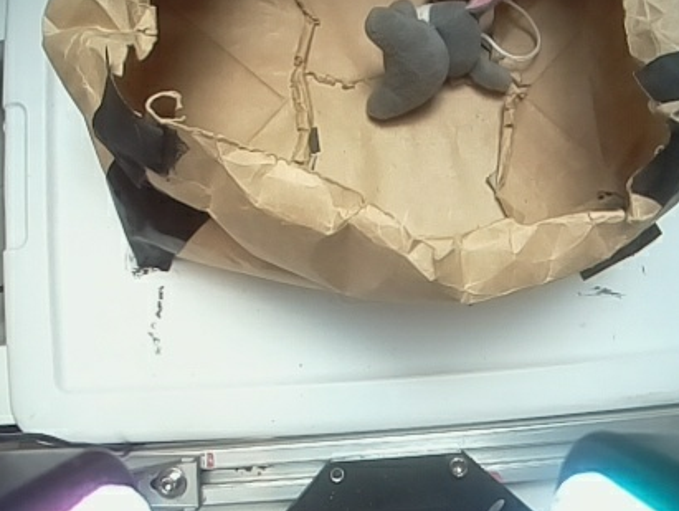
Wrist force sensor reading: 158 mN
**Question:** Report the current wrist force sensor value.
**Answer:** 158 mN

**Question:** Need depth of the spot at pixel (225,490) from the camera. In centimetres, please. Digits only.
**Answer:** 27.6

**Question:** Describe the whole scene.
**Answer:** An open, crumpled brown paper container patched with black tape sits on a white surface. A gray plush toy lies inside it. Along the bottom edge are a metal rail, a dark bracket and two bright, glowing gripper tips.

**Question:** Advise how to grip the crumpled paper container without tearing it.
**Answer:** Hold it gently with light pressure.

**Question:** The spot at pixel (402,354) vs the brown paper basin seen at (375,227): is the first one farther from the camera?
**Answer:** Yes.

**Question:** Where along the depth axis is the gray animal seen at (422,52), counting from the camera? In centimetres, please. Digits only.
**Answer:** 26.7

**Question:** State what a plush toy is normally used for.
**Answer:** It is normally used for play, cuddling or decoration.

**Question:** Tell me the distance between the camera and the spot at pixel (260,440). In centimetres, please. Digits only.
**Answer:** 28.1

